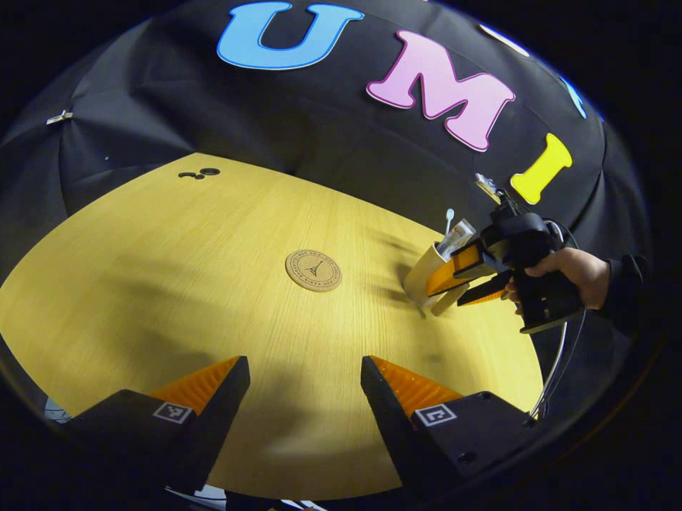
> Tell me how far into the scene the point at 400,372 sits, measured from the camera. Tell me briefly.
Depth: 11.9 cm.
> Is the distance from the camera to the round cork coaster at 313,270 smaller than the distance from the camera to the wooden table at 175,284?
No.
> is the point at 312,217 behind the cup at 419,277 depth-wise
Yes.
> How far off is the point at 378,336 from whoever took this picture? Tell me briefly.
Approximately 29.4 cm.
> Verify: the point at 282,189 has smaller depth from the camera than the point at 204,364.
No.
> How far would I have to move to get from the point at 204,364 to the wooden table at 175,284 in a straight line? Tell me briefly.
I'd say 12.2 cm.
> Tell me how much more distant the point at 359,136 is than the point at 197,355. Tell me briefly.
33.0 cm, approximately.
